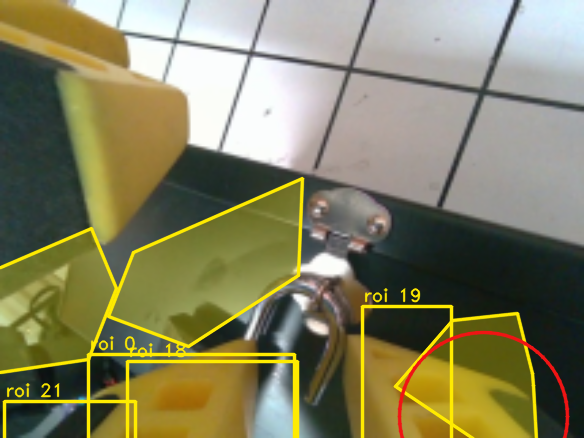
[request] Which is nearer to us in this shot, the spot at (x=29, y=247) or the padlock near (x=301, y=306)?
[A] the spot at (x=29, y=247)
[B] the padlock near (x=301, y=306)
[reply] A
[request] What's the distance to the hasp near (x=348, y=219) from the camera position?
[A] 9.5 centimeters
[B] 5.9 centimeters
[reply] A
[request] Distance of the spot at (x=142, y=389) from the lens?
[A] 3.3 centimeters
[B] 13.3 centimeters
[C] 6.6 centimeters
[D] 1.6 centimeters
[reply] C
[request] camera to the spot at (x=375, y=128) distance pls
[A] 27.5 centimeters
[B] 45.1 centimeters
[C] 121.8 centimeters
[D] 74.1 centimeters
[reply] A
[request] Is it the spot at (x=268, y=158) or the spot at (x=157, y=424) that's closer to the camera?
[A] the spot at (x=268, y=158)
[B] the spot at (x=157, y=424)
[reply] B
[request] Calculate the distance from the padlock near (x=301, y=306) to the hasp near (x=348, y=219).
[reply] 2.8 centimeters.
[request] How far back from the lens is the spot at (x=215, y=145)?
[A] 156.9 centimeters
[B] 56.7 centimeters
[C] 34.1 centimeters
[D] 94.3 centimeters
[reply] C
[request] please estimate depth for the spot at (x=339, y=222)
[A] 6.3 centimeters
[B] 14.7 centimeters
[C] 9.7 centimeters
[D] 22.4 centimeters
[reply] C
